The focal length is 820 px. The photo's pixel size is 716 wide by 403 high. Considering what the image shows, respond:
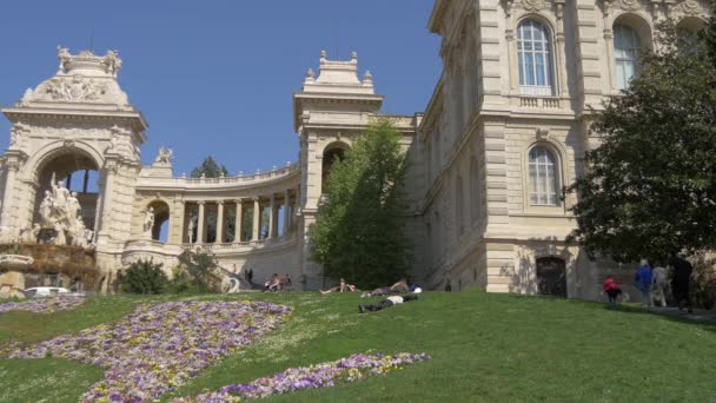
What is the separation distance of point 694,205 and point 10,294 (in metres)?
37.6

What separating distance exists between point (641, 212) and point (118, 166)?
5918 centimetres

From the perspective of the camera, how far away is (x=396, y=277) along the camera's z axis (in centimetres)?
5612

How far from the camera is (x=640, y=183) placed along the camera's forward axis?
99.5 feet

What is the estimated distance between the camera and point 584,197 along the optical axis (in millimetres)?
33344

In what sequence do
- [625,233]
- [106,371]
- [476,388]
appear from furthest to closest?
[625,233] > [106,371] > [476,388]

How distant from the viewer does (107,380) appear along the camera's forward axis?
23.9 meters

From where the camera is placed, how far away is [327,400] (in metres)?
17.4

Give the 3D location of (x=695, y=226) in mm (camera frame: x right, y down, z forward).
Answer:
(11477, 861, 27922)

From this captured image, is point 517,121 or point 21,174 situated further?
point 21,174

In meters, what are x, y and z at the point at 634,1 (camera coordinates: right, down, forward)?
(14.75, -10.66, 43.84)

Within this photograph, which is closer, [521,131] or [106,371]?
[106,371]

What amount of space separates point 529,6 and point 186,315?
24.3 meters

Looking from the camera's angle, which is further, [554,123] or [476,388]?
[554,123]

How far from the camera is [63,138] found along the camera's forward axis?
256ft

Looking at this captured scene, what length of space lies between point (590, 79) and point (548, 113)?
283cm

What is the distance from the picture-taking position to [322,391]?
18.6 meters

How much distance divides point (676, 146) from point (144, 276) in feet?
137

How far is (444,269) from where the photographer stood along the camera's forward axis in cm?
5059

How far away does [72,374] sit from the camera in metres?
25.0

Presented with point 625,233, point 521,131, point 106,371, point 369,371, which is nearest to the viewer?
point 369,371

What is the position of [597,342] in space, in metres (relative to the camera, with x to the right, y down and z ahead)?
(6.30, 3.70, 21.59)

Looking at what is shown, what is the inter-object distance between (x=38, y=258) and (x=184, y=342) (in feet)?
138
